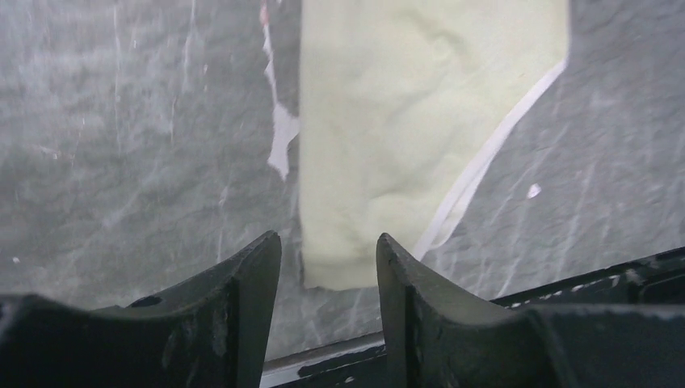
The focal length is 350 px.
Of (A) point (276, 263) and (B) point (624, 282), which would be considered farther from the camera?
(B) point (624, 282)

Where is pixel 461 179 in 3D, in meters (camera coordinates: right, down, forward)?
(0.077, -0.011, 0.223)

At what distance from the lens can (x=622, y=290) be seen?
0.938ft

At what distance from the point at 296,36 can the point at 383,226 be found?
0.114 meters

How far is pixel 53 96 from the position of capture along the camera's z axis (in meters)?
0.151

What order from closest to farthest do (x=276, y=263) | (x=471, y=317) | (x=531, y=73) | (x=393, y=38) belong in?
(x=471, y=317) < (x=276, y=263) < (x=393, y=38) < (x=531, y=73)

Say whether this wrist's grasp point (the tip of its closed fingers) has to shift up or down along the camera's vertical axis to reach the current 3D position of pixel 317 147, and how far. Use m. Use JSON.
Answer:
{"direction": "up", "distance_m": 0.044}

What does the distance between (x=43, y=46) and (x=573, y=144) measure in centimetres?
31.2

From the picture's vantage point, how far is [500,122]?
0.226 metres

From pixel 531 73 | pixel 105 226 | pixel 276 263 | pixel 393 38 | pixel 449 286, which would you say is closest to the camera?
pixel 449 286

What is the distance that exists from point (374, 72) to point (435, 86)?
0.041 meters

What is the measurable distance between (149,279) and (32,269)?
0.048 m

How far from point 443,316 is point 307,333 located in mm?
159

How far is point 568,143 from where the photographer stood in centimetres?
24.7

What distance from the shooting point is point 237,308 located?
0.088 metres

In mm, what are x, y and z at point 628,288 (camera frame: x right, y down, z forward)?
(239, 77, 287)

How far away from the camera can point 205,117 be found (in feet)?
0.563

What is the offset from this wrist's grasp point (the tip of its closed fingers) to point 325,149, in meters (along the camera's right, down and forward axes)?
(-0.002, -0.043, 0.042)

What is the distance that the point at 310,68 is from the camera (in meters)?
0.183

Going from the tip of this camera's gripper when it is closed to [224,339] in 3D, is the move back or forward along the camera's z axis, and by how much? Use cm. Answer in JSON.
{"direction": "back", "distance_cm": 7.1}

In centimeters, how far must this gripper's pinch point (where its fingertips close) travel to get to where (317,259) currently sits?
5.4

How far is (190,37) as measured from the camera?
165mm

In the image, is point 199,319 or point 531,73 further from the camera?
point 531,73

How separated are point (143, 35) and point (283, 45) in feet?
0.211

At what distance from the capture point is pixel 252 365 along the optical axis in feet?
0.336

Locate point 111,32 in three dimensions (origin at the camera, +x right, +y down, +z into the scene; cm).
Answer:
(-10.3, -7.3, 15.5)

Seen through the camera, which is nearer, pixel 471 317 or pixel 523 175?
pixel 471 317
